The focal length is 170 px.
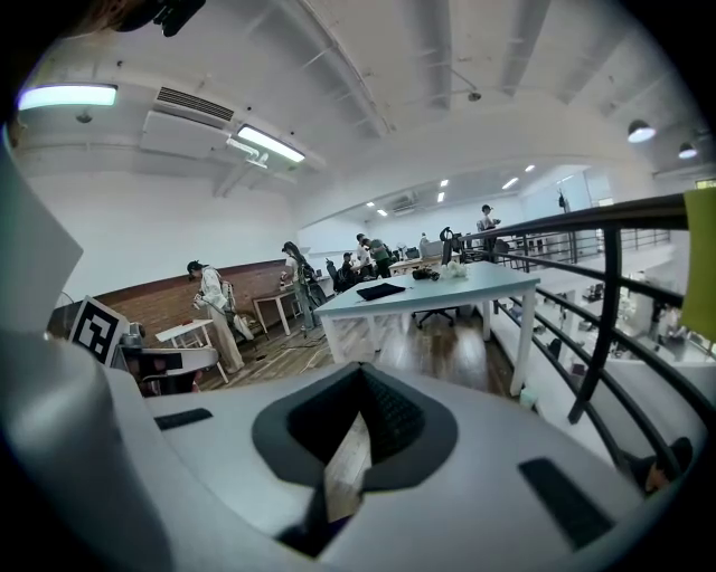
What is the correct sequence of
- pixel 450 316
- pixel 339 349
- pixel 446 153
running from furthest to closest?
pixel 446 153, pixel 450 316, pixel 339 349

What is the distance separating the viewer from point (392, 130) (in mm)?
2626

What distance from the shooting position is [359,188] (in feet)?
10.574

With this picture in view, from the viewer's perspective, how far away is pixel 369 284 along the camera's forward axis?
150.7 cm

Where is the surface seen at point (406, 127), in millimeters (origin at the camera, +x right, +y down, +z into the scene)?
(928, -3024, 2558)

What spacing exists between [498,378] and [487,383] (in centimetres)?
10.1

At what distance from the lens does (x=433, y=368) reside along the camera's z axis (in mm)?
1244

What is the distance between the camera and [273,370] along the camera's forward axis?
1.671 m

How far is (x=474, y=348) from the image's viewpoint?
4.261 feet

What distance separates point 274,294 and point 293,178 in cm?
278.3

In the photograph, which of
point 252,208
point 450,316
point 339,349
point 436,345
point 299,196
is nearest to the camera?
point 339,349

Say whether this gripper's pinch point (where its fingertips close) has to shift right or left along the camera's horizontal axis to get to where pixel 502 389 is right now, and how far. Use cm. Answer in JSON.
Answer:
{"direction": "right", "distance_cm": 94.2}

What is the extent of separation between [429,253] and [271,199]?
144.95 inches

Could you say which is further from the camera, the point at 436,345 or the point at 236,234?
the point at 236,234

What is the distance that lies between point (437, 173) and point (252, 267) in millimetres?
3957

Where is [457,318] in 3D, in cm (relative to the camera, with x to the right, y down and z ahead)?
(121.0, 45.4, 190.3)

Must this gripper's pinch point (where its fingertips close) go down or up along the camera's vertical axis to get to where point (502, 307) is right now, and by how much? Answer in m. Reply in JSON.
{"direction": "down", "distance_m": 0.195}

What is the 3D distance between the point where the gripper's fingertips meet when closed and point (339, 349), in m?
1.018

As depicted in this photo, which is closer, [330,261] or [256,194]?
[256,194]

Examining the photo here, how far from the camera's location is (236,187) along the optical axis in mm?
2738

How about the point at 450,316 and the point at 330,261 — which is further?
the point at 330,261

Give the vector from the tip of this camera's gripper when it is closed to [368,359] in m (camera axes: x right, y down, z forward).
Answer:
(0.102, 0.718, 1.502)

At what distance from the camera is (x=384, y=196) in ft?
10.277

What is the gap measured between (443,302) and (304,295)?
8.234 feet

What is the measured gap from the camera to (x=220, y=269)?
2.473 metres

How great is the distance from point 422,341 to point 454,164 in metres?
3.025

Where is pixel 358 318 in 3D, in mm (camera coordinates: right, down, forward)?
(-10, 616, 2801)
